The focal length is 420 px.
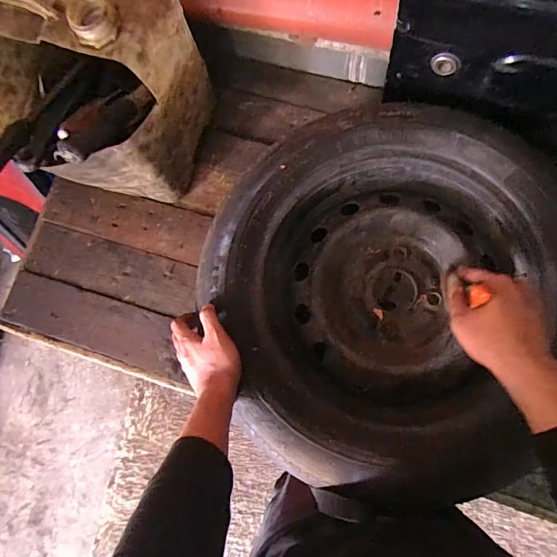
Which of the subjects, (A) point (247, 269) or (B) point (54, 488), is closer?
(A) point (247, 269)

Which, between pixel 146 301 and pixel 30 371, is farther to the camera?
pixel 30 371

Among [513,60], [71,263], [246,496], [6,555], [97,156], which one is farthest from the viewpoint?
[6,555]

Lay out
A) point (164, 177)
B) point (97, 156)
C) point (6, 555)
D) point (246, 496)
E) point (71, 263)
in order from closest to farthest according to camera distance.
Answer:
point (97, 156)
point (164, 177)
point (71, 263)
point (246, 496)
point (6, 555)

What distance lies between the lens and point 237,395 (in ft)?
1.76

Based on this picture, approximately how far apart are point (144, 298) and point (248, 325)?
279 millimetres

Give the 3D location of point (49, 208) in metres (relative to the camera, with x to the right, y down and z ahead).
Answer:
(-0.432, -0.131, 0.835)

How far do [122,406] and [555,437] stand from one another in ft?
4.44

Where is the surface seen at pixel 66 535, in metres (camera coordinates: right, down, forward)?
(-0.689, 0.841, 1.413)

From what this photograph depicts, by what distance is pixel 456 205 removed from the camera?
59.8 cm

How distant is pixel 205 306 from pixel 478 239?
398mm

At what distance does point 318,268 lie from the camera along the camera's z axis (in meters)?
0.60

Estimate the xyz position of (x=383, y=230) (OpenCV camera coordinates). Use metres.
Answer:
(0.151, -0.069, 0.601)

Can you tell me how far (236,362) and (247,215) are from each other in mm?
198

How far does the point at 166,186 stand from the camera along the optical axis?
72.4 centimetres

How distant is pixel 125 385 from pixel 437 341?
115.0cm

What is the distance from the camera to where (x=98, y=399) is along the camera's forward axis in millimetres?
1468

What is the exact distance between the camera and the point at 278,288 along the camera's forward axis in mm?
594

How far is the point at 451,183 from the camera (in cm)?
59.2

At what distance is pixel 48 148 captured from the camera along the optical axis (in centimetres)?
63.0

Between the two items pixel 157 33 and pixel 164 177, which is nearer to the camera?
pixel 157 33

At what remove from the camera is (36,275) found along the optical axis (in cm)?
82.4

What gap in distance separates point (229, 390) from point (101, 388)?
1.13 metres
